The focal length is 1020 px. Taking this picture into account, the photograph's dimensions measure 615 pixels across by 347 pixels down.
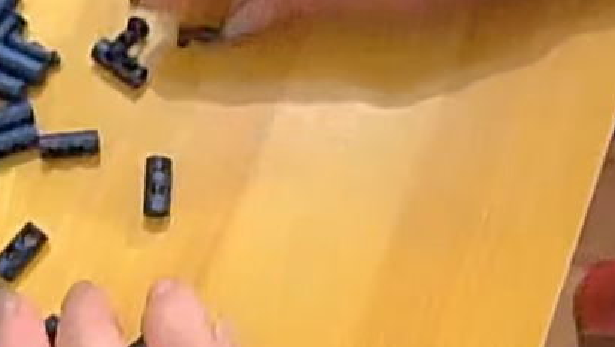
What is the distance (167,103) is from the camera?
0.325 metres

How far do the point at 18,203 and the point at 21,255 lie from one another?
0.83 inches

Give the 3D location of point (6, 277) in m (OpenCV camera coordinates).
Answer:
(-0.089, 0.031, 0.298)

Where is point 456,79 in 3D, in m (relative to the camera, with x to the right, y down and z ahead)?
(0.047, -0.030, 0.331)

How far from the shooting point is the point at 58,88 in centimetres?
32.4

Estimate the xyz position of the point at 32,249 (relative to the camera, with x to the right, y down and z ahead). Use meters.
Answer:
(-0.083, 0.023, 0.304)

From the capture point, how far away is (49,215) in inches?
12.30

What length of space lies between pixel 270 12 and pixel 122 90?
2.08 inches

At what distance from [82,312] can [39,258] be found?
0.159 ft

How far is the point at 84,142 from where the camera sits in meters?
0.313

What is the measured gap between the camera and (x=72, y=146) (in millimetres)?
313

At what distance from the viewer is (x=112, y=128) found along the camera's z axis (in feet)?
1.059

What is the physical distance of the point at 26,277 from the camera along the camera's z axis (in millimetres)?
302

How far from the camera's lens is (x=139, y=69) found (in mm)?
324

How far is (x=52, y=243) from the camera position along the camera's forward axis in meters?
0.309
